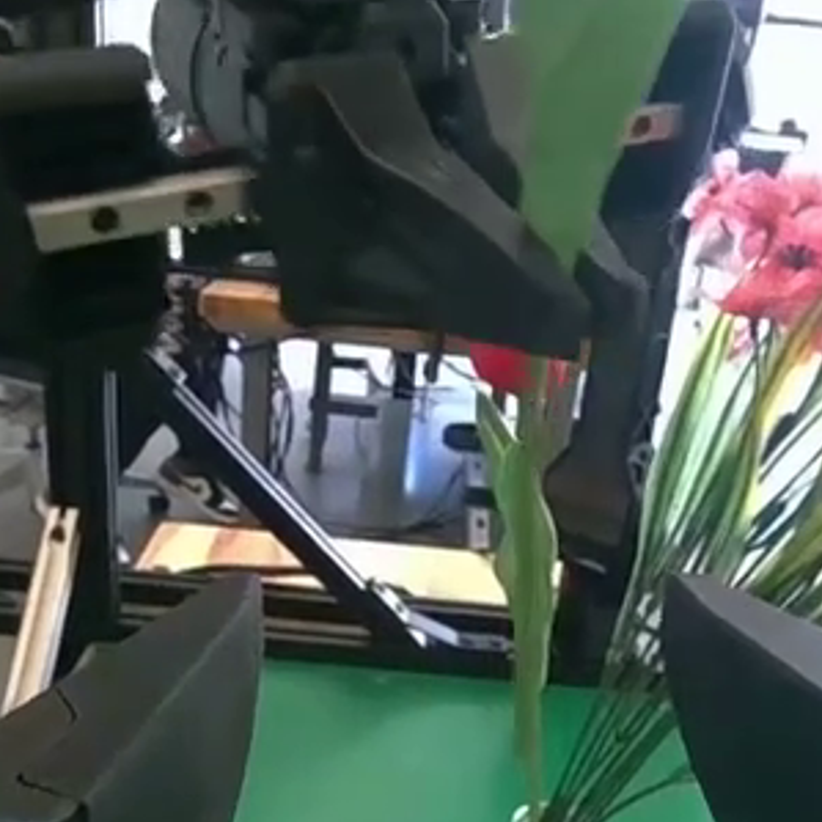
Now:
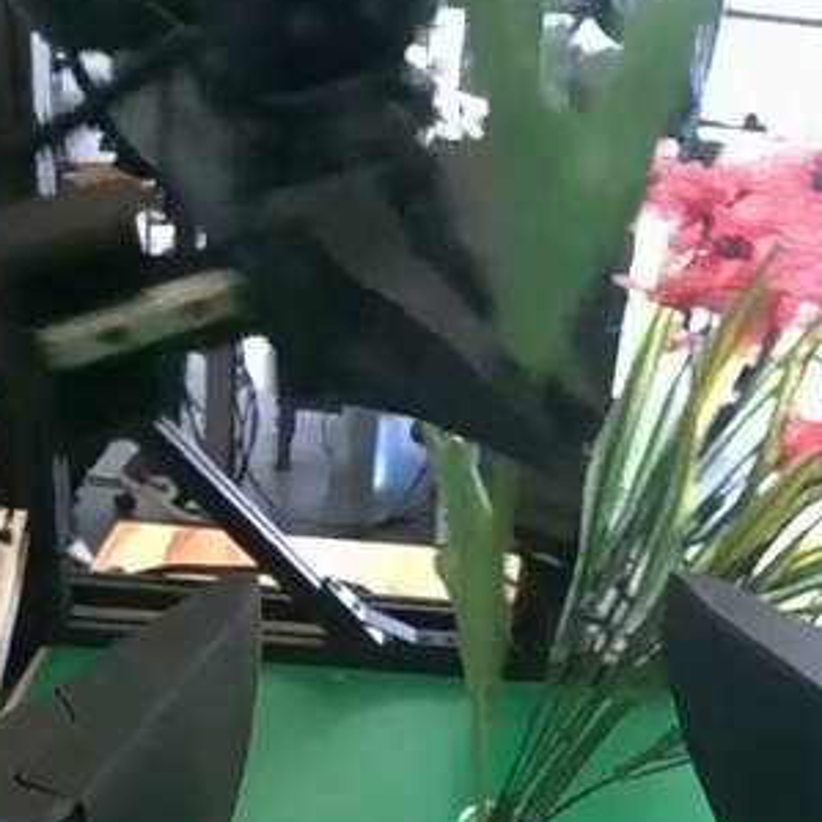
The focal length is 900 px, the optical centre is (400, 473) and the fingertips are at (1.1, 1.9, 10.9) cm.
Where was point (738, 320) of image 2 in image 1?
[805, 329]
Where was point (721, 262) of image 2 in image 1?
[788, 272]
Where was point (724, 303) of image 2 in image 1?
[793, 313]
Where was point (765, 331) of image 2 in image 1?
out of view
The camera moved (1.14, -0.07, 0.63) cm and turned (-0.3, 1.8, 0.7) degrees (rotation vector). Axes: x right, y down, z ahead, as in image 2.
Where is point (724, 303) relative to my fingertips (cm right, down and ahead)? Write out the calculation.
Same point in image 1: (793, 313)
Lens distortion: small
Corrected for the turn = (793, 313) rotated by (0.3, -1.8, -0.7) degrees = (758, 306)
Parallax in x = 758 - 724 = 34 px
Pixels from centre = 758 - 400 = 358 px
Depth = (focal length × move right - pixels from centre × move ahead) / parallax = (900 × 1.14 - 358 × 0.63) / 34 = (1026 - 225.54) / 34 = 800.46 / 34 = 23.5 cm
Right of the camera = (x - centre x) × depth / focal length = (724 - 400) × 23.5 / 900 = 8.5 cm
Down from the camera = (y - centre y) × depth / focal length = (303 - 473) × 23.5 / 900 = -4.4 cm
Offset = (right, down, depth) - fingertips = (8.5, -4.4, 23.5) - (1.1, 1.9, 10.9) = (7.4, -6.3, 12.6) cm
Between the fingers? no
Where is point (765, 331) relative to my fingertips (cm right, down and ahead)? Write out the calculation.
Same point in image 1: out of view, so can't triangulate
Depth by eye ≈ 22.4 cm
Right of the camera = (x - centre x) × depth / focal length = (765 - 400) × 22.4 / 900 = 9.1 cm
Down from the camera = (y - centre y) × depth / focal length = (331 - 473) × 22.4 / 900 = -3.5 cm
Offset = (right, down, depth) - fingertips = (9.1, -3.5, 22.4) - (1.1, 1.9, 10.9) = (8.0, -5.4, 11.5) cm
Between the fingers? no
